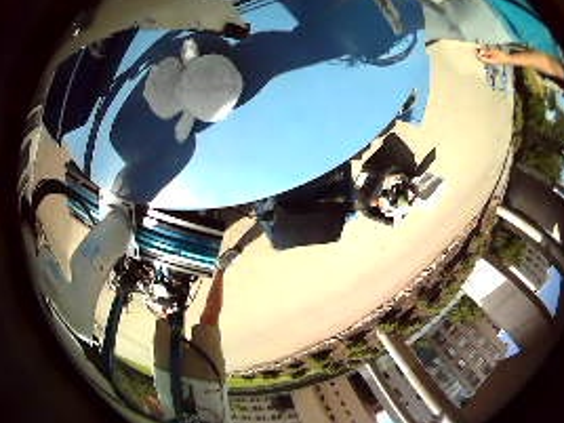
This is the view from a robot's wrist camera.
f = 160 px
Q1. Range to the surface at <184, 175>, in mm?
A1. That's 261 mm.

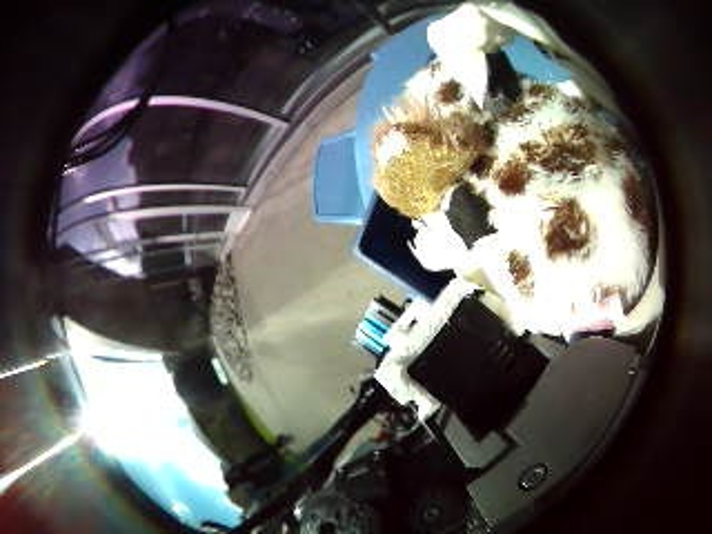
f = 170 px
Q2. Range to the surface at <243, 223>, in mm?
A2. That's 2527 mm.

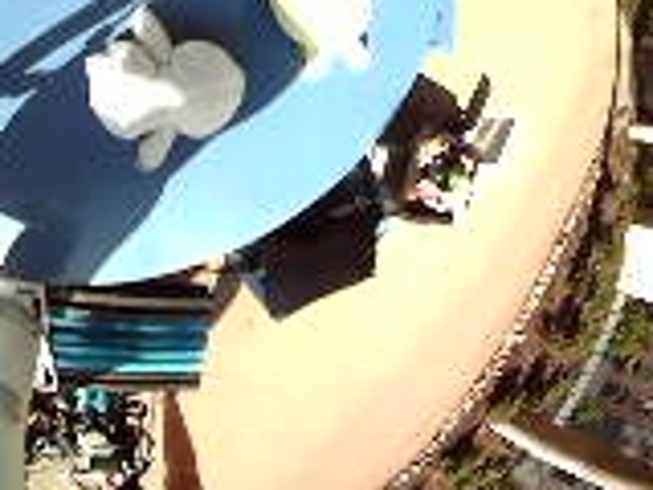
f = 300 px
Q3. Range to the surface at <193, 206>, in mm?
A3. That's 339 mm.

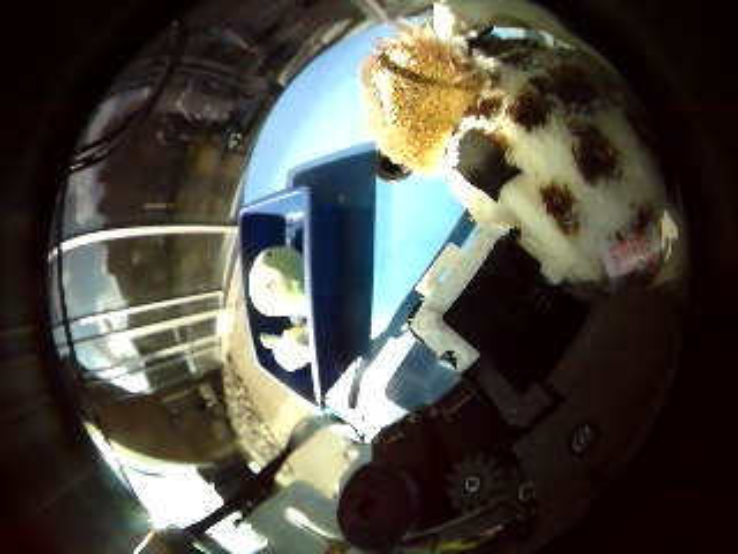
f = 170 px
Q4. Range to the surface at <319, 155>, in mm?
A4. That's 321 mm.

